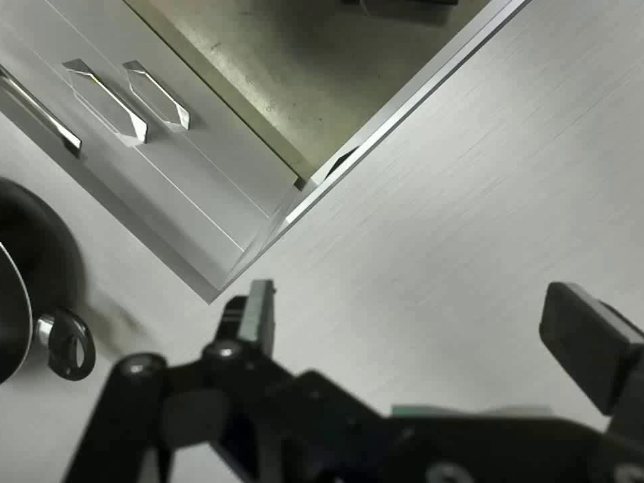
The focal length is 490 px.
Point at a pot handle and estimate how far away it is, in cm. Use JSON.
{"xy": [70, 334], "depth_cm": 52.8}
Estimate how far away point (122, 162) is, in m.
0.687
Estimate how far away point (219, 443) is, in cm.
11.6
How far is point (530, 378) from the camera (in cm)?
58.3
